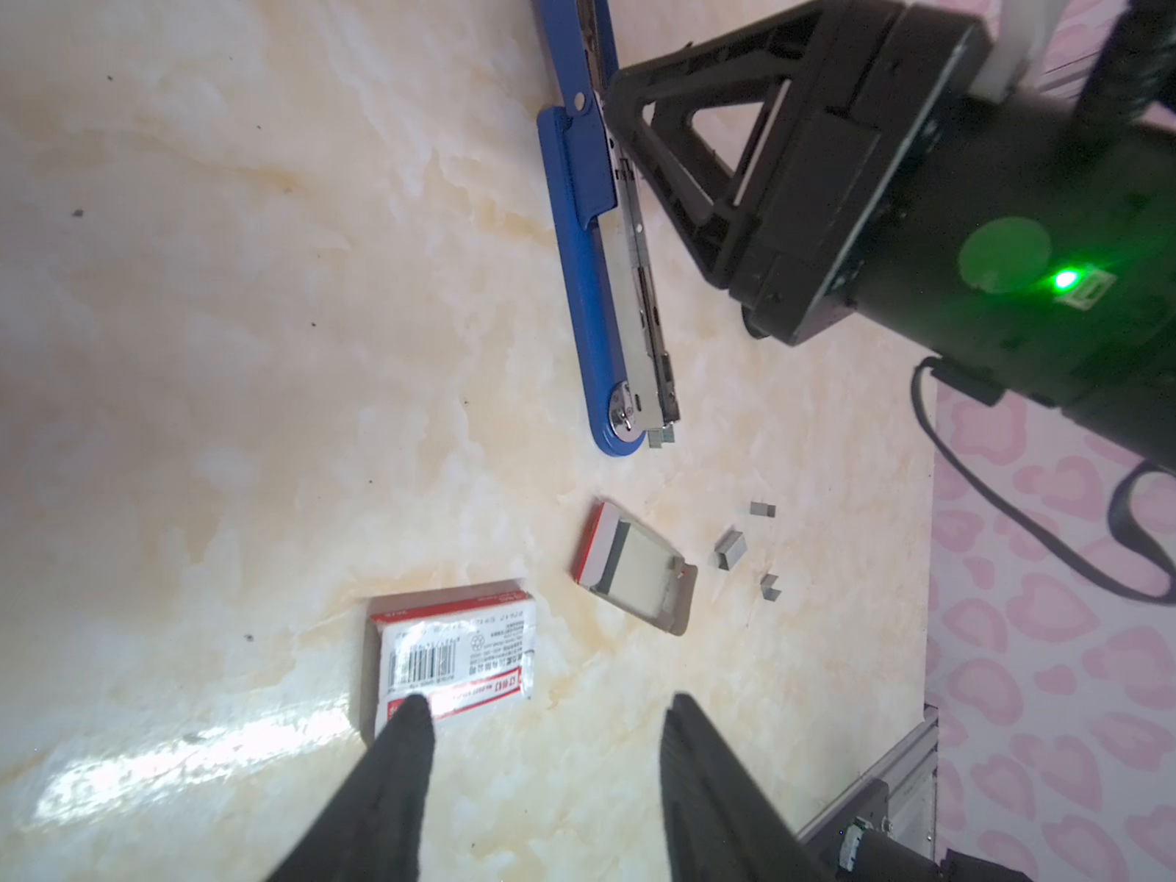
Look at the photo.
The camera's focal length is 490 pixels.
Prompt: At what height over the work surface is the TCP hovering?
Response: 10.2 centimetres

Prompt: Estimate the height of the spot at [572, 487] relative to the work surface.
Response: 0.0 centimetres

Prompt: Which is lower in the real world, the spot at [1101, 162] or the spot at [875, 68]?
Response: the spot at [875, 68]

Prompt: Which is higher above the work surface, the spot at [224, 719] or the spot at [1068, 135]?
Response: the spot at [1068, 135]

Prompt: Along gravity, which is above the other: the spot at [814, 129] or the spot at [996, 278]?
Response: the spot at [996, 278]

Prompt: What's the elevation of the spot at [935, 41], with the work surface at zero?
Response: 14.8 centimetres

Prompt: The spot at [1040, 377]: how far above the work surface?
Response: 15.8 centimetres

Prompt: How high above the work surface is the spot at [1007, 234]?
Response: 15.4 centimetres

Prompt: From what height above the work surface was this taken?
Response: 17.5 centimetres

